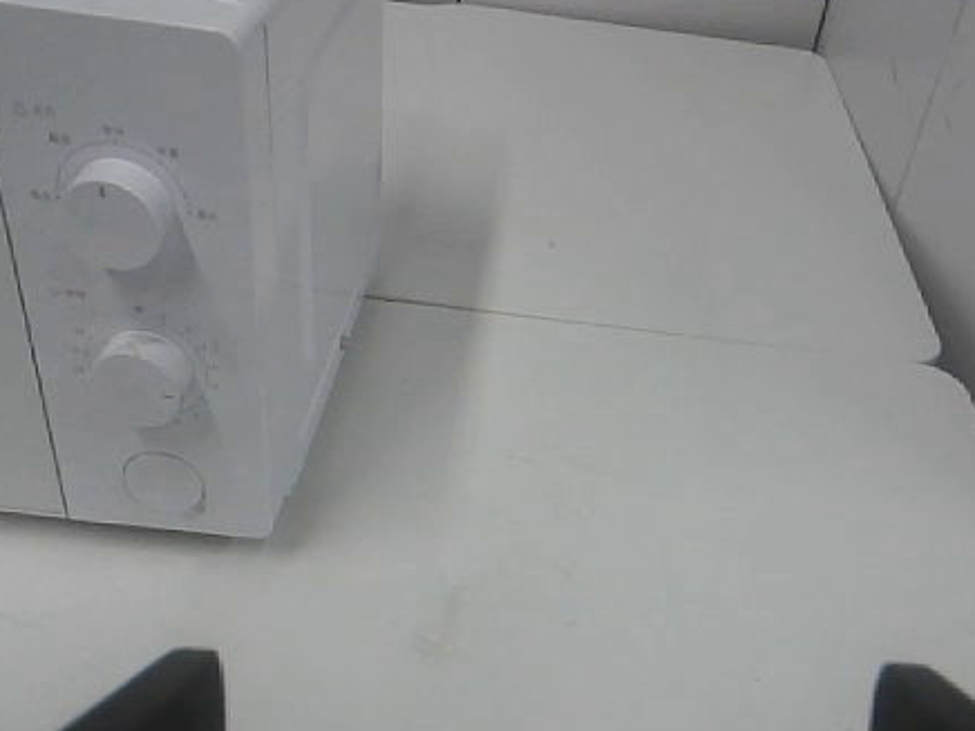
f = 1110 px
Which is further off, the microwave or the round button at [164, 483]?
It's the round button.
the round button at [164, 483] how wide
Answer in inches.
About 1.4 inches.
